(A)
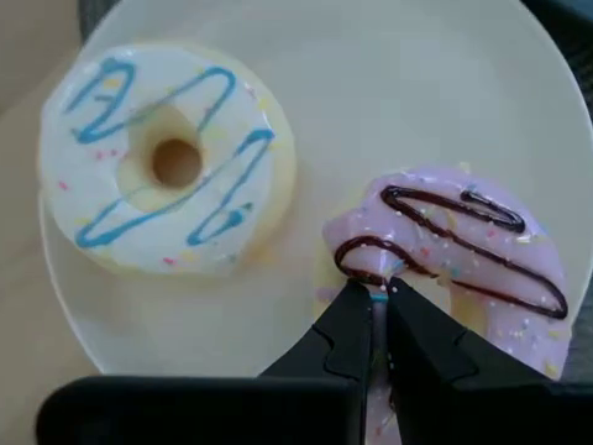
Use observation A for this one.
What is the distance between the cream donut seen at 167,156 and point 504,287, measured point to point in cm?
12 cm.
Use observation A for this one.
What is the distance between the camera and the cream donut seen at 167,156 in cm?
14 cm.
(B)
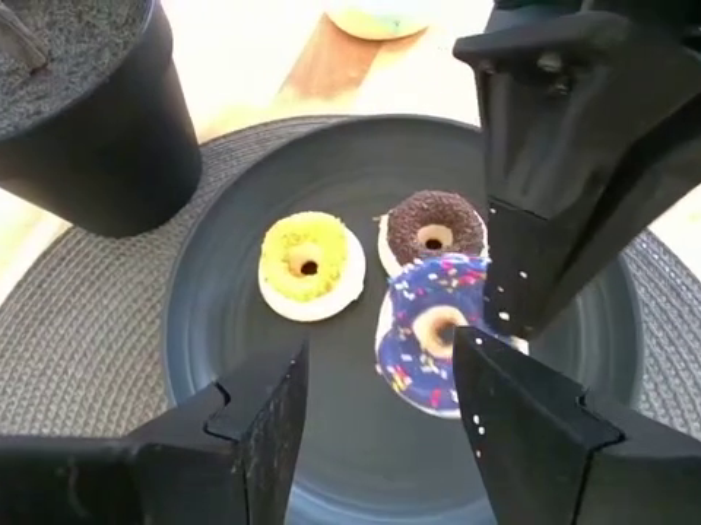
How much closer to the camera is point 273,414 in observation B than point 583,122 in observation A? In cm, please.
6 cm.
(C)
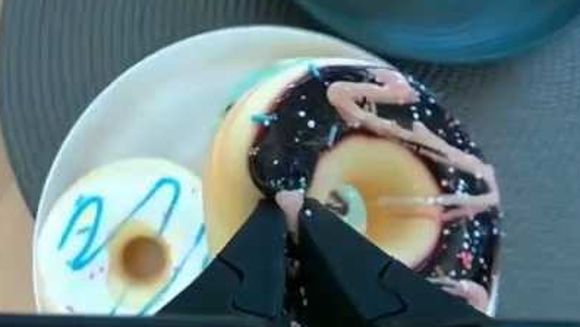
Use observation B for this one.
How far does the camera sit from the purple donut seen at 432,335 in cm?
15 cm.
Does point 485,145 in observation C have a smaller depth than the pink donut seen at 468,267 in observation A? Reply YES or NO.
NO.
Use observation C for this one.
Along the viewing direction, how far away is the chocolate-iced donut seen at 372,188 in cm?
11 cm.
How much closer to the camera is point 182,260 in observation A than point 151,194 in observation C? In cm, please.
6 cm.
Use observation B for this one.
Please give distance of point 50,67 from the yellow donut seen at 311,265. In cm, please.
14 cm.
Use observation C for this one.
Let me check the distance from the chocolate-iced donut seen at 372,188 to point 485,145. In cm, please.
16 cm.
